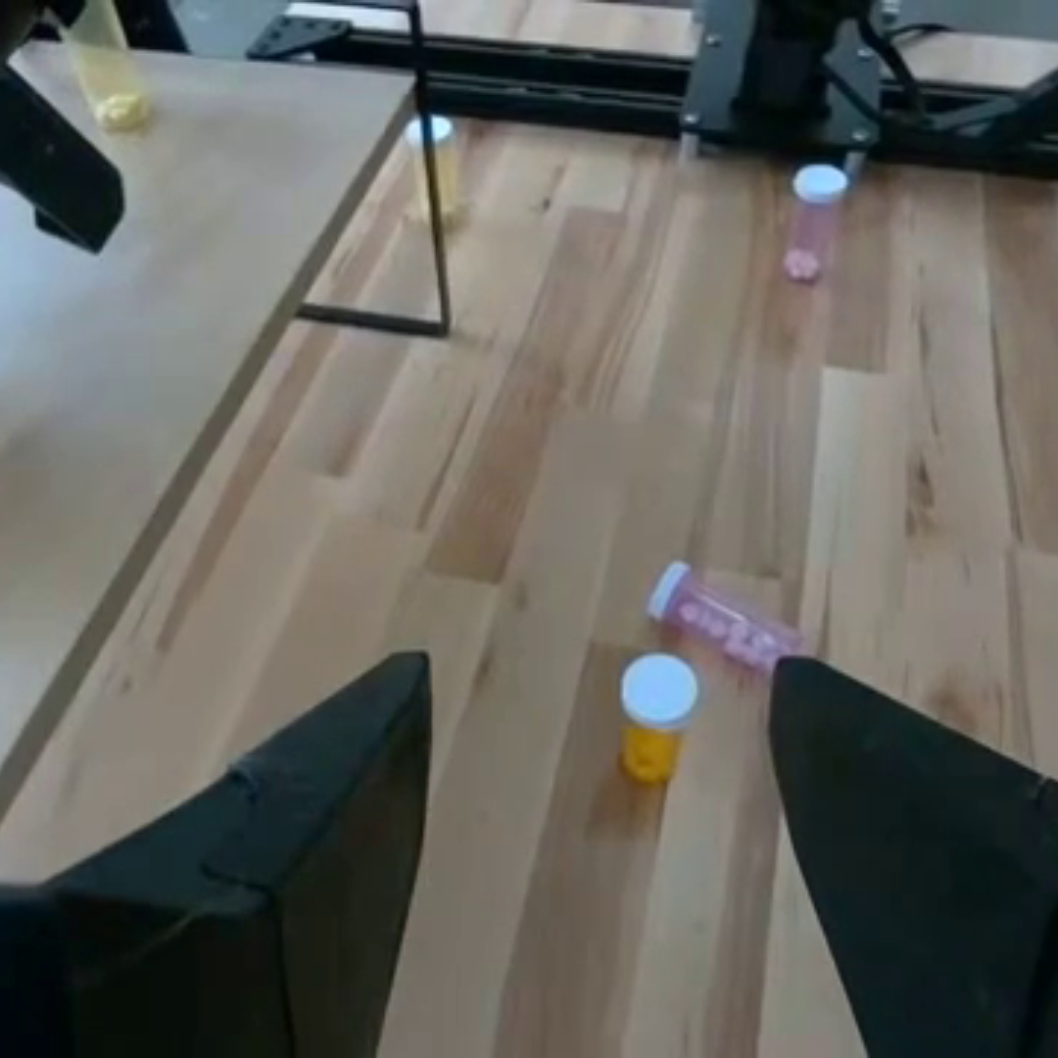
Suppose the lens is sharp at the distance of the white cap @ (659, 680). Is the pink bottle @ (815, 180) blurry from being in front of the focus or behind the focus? behind the focus
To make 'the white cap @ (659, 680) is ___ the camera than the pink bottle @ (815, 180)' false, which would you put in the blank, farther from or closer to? farther from
